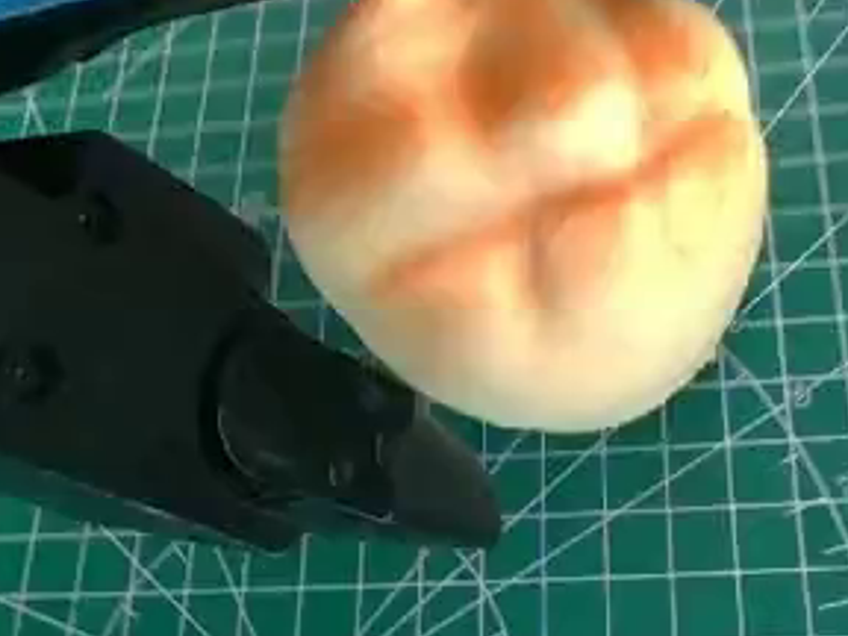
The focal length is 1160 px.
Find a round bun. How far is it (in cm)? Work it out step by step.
Pixel: (522, 181)
Endpoints: (300, 68), (745, 290)
Apparent size = √((745 - 300)² + (290 - 68)²) = 497 px
Actual size ≈ 6.5 cm
Depth = focal length · actual size / apparent size = 1160 · 6.5 / 497 = 15.2 cm
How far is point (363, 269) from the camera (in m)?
0.144
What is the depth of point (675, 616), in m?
0.172
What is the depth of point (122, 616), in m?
0.187
